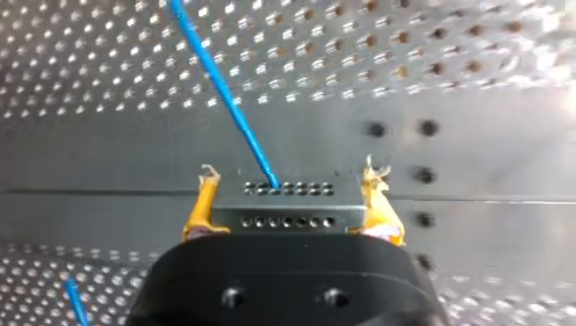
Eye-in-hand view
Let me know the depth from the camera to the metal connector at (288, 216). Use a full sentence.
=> Judging by eye, the metal connector at (288, 216) is 0.111 meters from the camera.
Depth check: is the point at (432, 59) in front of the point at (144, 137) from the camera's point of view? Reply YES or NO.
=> YES.
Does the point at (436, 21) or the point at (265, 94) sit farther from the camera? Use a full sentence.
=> Between the point at (436, 21) and the point at (265, 94), the object deeper in the scene is the point at (265, 94).
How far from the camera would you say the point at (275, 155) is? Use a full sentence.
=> The point at (275, 155) has a depth from the camera of 0.289 meters.
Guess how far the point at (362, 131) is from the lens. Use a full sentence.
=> From the viewpoint of this photo, the point at (362, 131) is 0.266 meters away.
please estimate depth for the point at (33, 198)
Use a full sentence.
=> The estimated depth of the point at (33, 198) from the camera is 0.368 meters.
